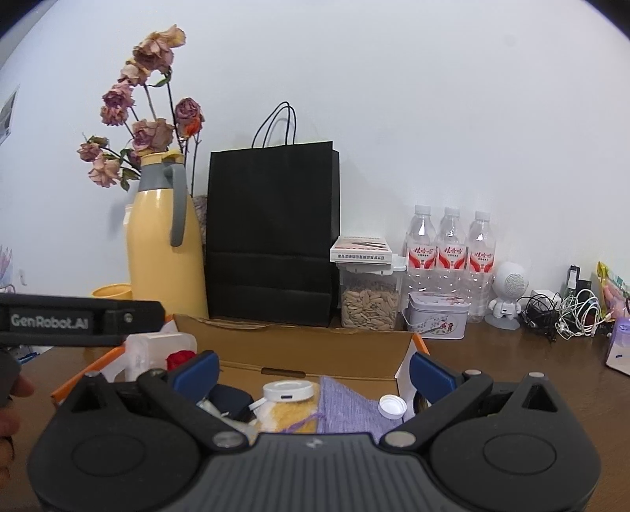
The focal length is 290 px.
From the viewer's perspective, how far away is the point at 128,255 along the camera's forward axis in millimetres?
431

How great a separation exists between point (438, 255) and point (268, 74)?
1.785 feet

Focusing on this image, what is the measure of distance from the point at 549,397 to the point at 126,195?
92.4 cm

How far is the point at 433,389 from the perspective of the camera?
0.106 meters

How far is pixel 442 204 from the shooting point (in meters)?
0.548

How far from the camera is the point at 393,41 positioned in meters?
0.464

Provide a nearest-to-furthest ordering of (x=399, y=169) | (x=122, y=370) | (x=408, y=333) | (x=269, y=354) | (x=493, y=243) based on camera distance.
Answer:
1. (x=122, y=370)
2. (x=408, y=333)
3. (x=269, y=354)
4. (x=493, y=243)
5. (x=399, y=169)

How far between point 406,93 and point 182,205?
0.490 meters

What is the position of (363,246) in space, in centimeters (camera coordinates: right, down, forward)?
(7.9, -6.2, 48.3)

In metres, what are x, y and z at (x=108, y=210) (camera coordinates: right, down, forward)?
(-0.642, -0.226, 0.716)

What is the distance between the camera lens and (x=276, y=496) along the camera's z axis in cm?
4.0

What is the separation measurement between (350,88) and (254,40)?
0.924ft

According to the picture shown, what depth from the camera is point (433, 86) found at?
1.577ft

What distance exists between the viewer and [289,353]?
36.5 cm

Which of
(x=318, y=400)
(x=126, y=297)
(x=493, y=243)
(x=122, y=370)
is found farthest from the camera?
(x=493, y=243)

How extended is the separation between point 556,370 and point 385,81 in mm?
636

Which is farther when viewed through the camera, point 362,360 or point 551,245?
point 551,245

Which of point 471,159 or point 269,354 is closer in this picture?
point 269,354

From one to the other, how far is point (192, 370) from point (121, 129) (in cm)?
89.7

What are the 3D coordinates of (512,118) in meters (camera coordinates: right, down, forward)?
(0.431, -0.363, 0.458)

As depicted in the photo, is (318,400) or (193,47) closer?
(318,400)

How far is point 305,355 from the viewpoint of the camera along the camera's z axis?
1.191 feet

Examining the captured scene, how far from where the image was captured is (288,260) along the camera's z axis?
520 millimetres
